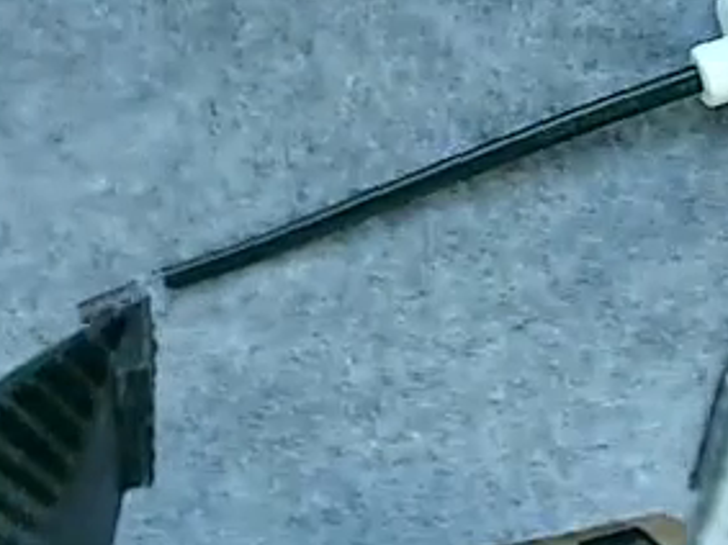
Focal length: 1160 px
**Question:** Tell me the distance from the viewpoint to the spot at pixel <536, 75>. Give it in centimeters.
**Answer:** Approximately 22.9 centimeters

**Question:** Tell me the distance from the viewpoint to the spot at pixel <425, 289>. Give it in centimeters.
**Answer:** Approximately 24.1 centimeters

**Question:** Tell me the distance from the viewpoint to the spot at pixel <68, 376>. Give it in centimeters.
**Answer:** Approximately 11.0 centimeters

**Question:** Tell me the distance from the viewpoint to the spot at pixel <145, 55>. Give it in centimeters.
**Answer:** Approximately 22.7 centimeters

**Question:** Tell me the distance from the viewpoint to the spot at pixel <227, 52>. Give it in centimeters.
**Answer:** Approximately 22.7 centimeters

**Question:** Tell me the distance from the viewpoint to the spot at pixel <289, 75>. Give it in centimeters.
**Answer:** Approximately 22.8 centimeters

